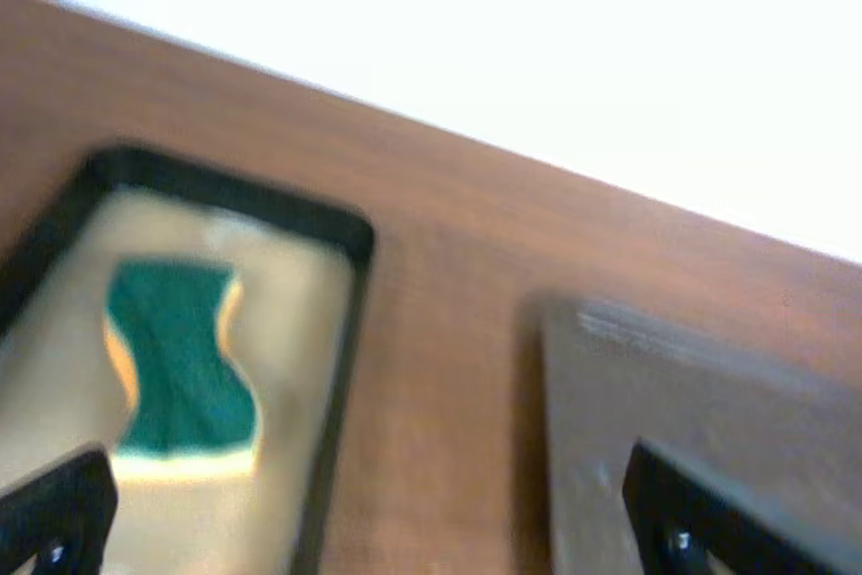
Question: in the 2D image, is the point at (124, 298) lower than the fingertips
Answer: no

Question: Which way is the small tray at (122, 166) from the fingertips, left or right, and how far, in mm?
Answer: left: 166 millimeters

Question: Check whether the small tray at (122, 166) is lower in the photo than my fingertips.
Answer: no

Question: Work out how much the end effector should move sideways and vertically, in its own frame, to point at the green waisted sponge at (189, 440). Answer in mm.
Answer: left: 83 millimeters and down: 94 millimeters

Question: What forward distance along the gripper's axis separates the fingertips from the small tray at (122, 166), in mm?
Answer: 273 millimeters

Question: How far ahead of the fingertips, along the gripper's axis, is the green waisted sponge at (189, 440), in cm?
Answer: 11.1 centimeters

